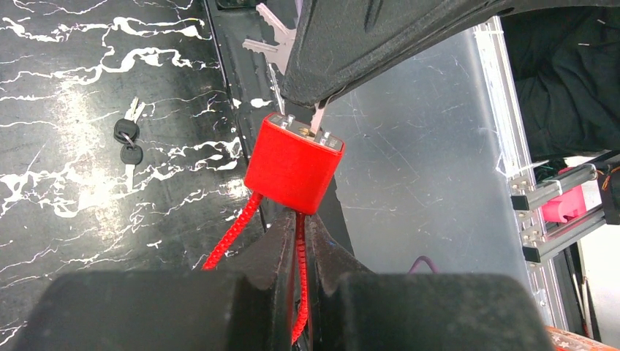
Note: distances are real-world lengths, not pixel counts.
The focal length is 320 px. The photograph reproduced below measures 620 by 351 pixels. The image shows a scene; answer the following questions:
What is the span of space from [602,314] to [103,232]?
8.909ft

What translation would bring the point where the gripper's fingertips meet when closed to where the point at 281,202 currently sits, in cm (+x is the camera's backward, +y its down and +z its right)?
(2.1, -0.8, -0.7)

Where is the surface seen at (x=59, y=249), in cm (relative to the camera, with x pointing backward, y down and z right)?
(-33.4, 7.6, -26.2)

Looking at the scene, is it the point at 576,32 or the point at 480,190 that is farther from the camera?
the point at 576,32

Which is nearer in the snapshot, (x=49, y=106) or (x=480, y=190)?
(x=49, y=106)

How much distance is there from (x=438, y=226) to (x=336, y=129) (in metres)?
0.252

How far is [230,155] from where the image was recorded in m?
0.413

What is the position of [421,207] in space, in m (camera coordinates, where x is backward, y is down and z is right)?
(-0.536, 0.049, 0.199)

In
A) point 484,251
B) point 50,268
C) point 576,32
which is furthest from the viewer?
point 576,32

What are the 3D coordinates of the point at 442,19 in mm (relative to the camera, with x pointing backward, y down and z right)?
(-95, -48, 42)

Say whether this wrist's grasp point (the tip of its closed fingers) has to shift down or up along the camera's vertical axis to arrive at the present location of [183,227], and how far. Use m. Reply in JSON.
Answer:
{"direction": "down", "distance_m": 0.042}

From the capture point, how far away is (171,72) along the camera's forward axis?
1.276 feet

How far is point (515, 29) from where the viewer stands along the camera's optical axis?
92.2 centimetres

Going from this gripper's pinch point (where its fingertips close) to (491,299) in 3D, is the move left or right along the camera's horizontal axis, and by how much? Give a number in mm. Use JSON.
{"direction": "right", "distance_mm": 22}

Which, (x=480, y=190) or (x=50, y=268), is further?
(x=480, y=190)

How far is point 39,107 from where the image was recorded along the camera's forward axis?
33.4cm

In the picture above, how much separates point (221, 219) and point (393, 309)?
1.283 feet

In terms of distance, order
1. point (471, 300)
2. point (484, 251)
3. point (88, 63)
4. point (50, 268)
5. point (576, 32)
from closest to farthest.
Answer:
point (471, 300) < point (50, 268) < point (88, 63) < point (484, 251) < point (576, 32)

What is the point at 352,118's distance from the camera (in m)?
0.491

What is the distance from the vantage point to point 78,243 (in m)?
0.341

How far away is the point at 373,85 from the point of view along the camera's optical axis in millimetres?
510

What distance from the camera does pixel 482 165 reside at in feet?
1.982

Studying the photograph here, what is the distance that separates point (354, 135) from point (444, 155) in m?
0.191

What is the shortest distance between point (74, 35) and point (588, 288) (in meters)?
2.724

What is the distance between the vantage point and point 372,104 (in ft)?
1.663

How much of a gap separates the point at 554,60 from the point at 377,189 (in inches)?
28.68

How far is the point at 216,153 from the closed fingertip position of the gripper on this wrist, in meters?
0.283
